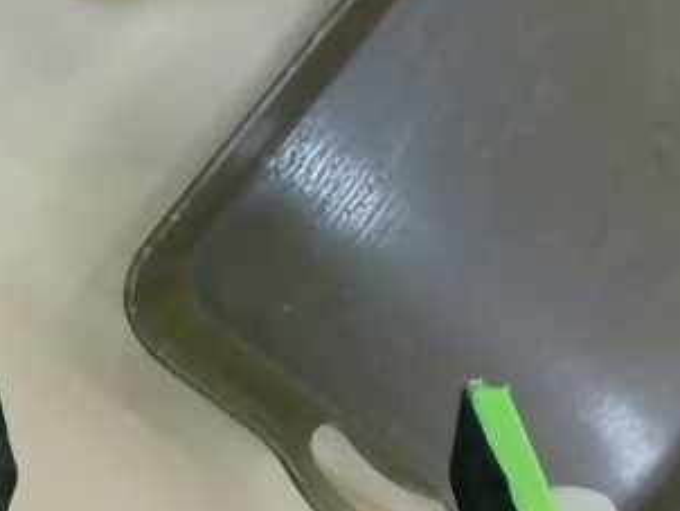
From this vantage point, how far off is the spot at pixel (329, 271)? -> 12.6 inches
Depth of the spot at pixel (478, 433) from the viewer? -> 5.0 inches
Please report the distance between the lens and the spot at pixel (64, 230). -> 11.8 inches
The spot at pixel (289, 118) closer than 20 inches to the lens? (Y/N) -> Y
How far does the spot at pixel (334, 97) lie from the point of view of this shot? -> 12.0 inches
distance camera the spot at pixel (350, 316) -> 12.8 inches
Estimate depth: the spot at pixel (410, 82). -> 12.1 inches
